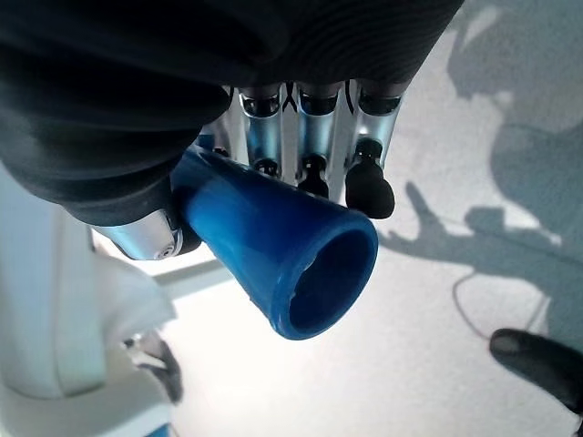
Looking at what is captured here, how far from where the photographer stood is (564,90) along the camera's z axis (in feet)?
1.092

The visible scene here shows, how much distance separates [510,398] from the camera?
0.461 metres

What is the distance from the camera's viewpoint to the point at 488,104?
38.5cm

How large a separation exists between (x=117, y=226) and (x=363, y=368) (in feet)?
2.216

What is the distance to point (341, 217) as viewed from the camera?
72 millimetres

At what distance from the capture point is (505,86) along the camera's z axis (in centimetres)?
37.0

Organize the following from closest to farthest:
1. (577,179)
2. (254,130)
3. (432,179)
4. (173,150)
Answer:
(173,150) < (254,130) < (577,179) < (432,179)

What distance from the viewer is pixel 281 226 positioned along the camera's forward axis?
74 millimetres

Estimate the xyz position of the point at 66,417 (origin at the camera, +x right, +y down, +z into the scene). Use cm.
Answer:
(-17.2, 15.3, 23.3)

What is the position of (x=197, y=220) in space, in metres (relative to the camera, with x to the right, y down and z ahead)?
(-0.026, -0.003, 0.093)

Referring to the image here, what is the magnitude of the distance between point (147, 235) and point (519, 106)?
47.2cm

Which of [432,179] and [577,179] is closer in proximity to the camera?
[577,179]

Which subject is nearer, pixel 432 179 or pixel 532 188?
pixel 532 188

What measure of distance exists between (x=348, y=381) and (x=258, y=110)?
69.2cm

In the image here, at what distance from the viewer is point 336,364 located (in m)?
0.680

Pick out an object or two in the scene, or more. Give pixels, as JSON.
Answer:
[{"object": "blue grip", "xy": [283, 264]}]

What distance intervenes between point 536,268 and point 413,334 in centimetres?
22.9

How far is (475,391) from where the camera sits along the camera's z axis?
494 mm
